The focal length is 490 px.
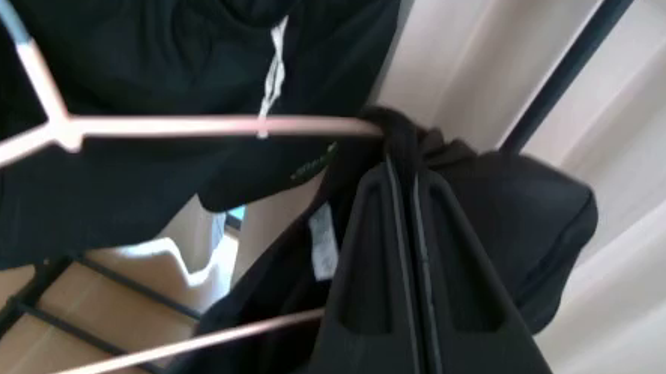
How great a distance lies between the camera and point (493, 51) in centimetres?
63.6

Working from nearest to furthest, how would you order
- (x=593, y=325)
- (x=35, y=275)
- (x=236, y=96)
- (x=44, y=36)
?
(x=44, y=36), (x=236, y=96), (x=593, y=325), (x=35, y=275)

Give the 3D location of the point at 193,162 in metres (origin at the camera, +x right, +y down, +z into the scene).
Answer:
(-0.175, -0.030, 0.621)

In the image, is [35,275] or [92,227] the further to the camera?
[35,275]

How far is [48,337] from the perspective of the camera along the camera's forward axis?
3.804ft

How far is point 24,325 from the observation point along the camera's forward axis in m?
1.164

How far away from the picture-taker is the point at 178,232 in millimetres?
1210

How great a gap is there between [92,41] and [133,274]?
3.257 feet

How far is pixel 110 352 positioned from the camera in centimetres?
116.9

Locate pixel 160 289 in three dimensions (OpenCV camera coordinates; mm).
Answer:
(-459, 273, 1311)

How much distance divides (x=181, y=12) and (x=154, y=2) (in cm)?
2.6

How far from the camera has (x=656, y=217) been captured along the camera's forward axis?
64.2cm

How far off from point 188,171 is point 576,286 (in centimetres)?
66.0

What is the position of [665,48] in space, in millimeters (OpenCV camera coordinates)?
(405, -169, 565)

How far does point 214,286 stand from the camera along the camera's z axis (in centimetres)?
134.9

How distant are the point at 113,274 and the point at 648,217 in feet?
3.995

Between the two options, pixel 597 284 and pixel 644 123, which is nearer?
pixel 644 123

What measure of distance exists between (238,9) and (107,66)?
0.459 feet

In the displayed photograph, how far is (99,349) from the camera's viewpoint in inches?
46.11

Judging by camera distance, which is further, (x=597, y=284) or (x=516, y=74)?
(x=597, y=284)

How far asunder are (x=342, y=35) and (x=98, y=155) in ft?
1.038

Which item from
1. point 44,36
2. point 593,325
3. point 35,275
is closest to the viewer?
point 44,36

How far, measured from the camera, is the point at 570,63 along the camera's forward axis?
391 mm
